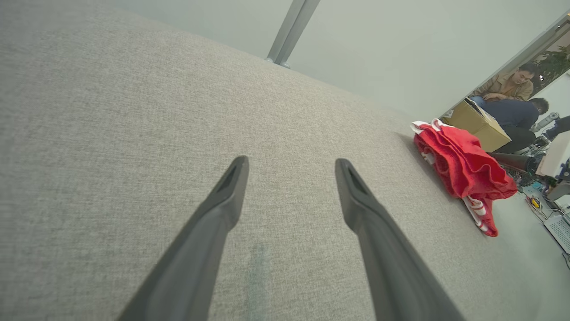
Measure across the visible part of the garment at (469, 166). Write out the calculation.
Physical size ≈ 7.6 cm
Edges: (445, 187), (486, 152)
Apparent size = √((486 - 445)² + (187 - 152)²) = 54 px
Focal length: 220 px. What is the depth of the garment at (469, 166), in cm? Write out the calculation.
Distance from the camera = focal length · physical size / apparent size = 220 · 7.6 / 54 = 31.0 cm
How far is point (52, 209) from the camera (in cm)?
10.3
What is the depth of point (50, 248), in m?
0.094
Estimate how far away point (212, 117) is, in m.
0.193
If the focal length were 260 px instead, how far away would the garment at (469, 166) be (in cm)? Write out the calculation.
Distance from the camera = focal length · physical size / apparent size = 260 · 7.6 / 54 = 36.6 cm
